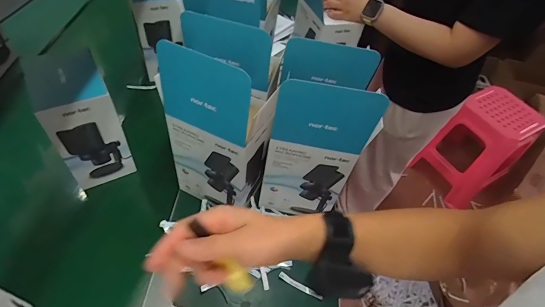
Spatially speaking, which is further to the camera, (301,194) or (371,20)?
(371,20)

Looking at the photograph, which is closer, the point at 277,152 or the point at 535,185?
the point at 277,152

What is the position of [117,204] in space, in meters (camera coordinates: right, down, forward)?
(-0.355, 0.118, 0.746)

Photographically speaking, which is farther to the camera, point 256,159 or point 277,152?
point 256,159

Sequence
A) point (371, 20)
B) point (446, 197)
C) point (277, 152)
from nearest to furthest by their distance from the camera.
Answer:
point (277, 152), point (371, 20), point (446, 197)

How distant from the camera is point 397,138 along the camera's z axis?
103.9 cm

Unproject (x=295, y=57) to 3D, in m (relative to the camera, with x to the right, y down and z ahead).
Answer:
(0.037, -0.153, 0.520)

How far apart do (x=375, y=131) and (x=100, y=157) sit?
1.724ft

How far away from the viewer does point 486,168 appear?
154.5 cm

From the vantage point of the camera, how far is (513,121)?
4.530ft

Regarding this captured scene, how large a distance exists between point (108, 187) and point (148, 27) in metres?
0.397

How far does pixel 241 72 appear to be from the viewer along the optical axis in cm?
41.2

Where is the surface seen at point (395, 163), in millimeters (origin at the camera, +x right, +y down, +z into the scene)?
(440, 36, 1167)

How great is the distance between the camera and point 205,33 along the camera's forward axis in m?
0.508

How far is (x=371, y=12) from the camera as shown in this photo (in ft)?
2.587

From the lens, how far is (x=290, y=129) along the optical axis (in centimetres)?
49.9

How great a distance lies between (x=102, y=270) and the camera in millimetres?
725

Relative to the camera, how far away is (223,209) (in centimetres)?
31.8

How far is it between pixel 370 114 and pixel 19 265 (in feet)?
2.353

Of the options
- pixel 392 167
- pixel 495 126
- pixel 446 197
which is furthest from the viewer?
pixel 446 197

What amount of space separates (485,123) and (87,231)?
151.8cm

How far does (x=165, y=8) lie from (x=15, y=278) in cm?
64.9

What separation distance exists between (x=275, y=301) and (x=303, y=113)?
14.20 inches
